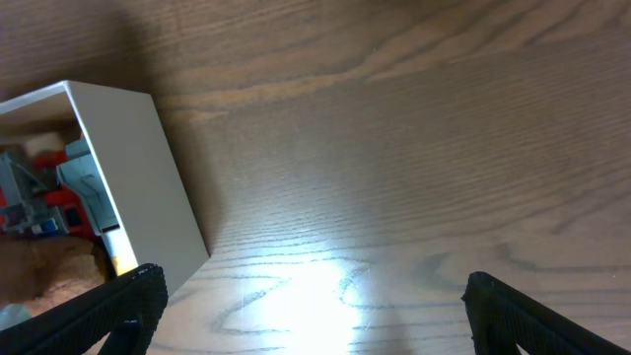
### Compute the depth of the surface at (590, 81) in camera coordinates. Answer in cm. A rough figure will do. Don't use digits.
Twenty-eight centimetres.

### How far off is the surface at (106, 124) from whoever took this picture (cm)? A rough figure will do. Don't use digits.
Twenty-five centimetres.

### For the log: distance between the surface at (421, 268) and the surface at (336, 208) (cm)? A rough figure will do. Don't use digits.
Eleven centimetres.

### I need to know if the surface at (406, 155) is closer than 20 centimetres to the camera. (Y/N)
N.

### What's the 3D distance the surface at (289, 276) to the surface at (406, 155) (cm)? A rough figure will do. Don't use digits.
Seventeen centimetres.

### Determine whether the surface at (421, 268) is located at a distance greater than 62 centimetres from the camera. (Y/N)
N.

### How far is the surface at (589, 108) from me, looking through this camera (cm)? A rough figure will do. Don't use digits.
Twenty-eight centimetres.

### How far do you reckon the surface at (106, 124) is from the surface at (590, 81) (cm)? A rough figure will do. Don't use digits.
Forty-one centimetres.

